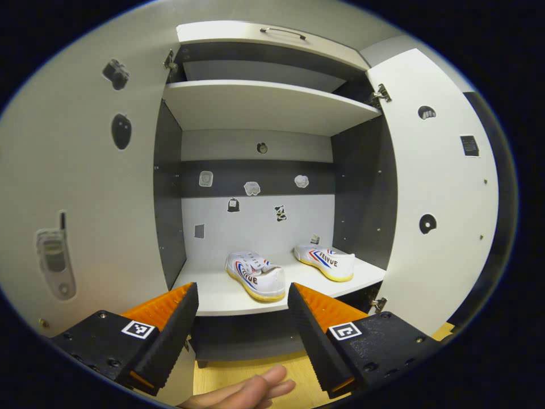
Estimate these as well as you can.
Prompt: Now find how far pixel (197,242) is from pixel (314,80). [m] Format: JSON
Response: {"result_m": 0.645}

Prompt: Would pixel (238,153) be more than 0.9 m from the camera in this shot? Format: JSON
Response: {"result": false}

Prompt: Which is further off, pixel (314,80) or pixel (376,300)? Format: JSON
Response: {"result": "pixel (314,80)"}

Prompt: Can you tell how far pixel (290,202) is from the camera? [m] Format: JSON
Response: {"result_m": 0.537}

Prompt: What distance separates pixel (374,208) from the camera? [m] Format: JSON
Response: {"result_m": 0.414}

Prompt: Find the distance between pixel (197,242) and the camera. [m] Format: JSON
Response: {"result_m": 0.457}

Prompt: Estimate the distance between the camera and pixel (348,130). [m] Format: JSON
Response: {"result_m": 0.470}

